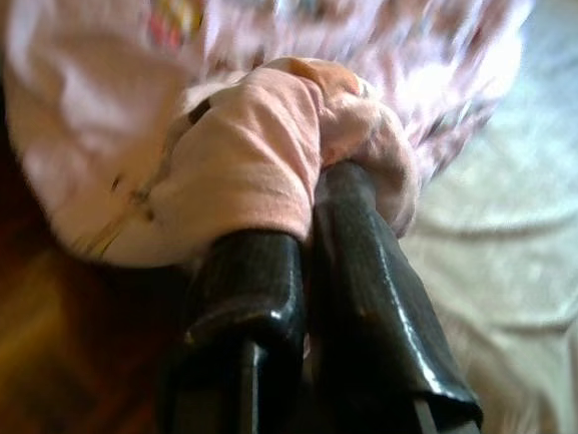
the surface at (450, 224) vs the surface at (134, 71) farther: the surface at (450, 224)
the surface at (497, 411) or the surface at (36, 349) in front: the surface at (497, 411)
further back: the surface at (520, 167) or the surface at (121, 87): the surface at (520, 167)
the surface at (450, 224) distance from the surface at (121, 87): 45.4cm
camera depth of the surface at (146, 82): 44.4cm
